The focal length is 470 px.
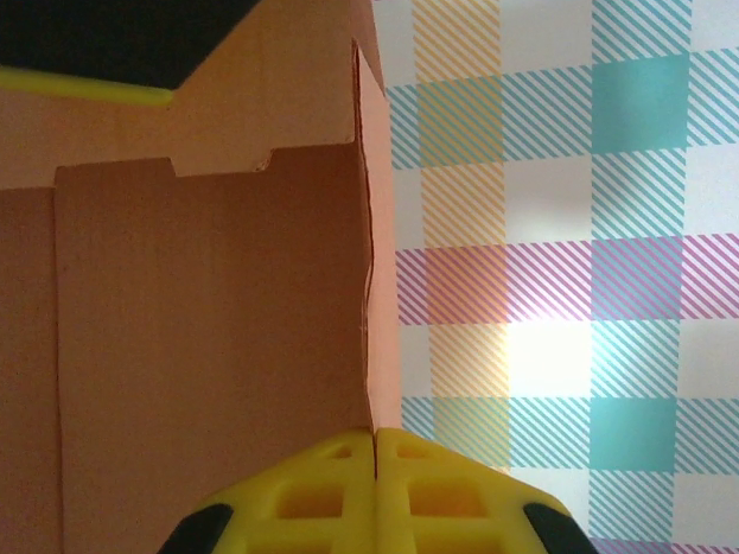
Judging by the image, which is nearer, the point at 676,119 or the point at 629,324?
the point at 676,119

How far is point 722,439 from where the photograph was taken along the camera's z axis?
1.625 feet

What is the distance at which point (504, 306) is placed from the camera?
1.685 ft

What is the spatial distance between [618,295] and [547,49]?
0.263 m

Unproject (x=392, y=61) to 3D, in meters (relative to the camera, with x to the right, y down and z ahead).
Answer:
(0.024, -0.226, 0.487)

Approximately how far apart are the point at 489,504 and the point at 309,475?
0.027m

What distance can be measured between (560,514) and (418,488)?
0.067 ft

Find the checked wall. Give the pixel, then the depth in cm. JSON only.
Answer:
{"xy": [552, 229], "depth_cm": 49.0}

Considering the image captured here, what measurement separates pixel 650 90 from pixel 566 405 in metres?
0.337

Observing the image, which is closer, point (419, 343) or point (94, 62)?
point (94, 62)

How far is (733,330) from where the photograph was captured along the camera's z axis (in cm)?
47.5

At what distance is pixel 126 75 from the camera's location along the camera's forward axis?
0.215 ft

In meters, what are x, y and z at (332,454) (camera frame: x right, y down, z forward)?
(-0.006, 0.031, 0.080)

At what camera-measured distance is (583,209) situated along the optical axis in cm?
48.2

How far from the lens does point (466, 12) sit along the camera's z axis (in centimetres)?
46.8

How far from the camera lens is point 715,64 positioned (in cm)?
43.8

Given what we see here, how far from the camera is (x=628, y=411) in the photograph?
20.03 inches

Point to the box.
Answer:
[208, 348]
